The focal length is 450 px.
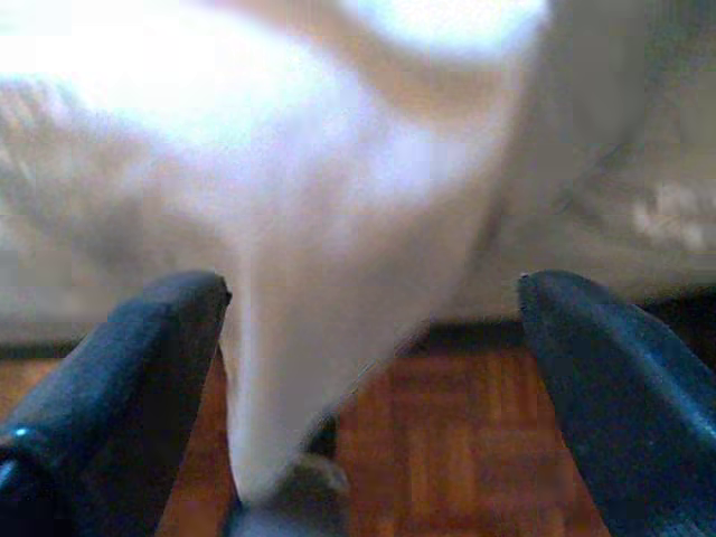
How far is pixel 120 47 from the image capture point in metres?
0.122

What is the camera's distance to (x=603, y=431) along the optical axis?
72mm

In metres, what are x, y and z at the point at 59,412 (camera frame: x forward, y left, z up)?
(0.055, 0.036, -0.018)

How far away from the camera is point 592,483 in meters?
0.076

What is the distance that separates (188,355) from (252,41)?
8.4 cm

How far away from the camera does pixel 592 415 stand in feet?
0.245

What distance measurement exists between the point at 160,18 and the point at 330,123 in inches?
2.17

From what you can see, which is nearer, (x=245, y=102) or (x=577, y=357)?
(x=577, y=357)

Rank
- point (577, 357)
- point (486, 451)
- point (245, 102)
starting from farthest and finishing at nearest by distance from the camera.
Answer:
point (486, 451) → point (245, 102) → point (577, 357)

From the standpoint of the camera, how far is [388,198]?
0.124 m

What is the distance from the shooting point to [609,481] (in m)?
0.071

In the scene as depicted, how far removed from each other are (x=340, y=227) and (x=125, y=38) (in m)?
0.078

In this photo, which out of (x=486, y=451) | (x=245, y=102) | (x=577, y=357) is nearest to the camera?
(x=577, y=357)

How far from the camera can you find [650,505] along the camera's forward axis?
0.063 meters

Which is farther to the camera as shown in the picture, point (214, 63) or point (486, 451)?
point (486, 451)

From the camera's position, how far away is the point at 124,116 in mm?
123

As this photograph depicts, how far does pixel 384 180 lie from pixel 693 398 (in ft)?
0.277

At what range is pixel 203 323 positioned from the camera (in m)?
0.087

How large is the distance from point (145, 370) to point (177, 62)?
0.091 metres

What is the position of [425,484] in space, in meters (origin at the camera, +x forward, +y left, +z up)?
(0.682, -0.108, -0.336)

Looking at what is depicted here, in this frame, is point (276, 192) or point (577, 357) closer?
point (577, 357)

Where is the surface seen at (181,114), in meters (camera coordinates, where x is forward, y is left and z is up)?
(0.119, 0.046, 0.040)

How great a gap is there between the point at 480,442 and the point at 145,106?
693mm
